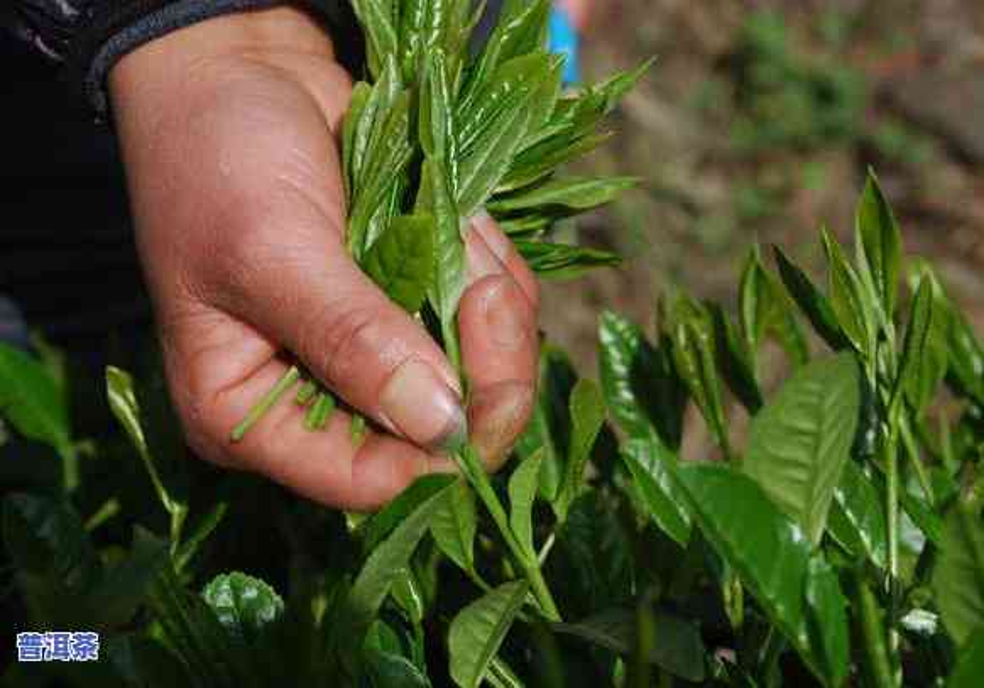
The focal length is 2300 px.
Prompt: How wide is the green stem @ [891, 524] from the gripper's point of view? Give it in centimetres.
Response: 0.3 cm

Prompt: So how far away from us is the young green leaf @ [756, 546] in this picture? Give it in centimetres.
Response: 53.6 cm

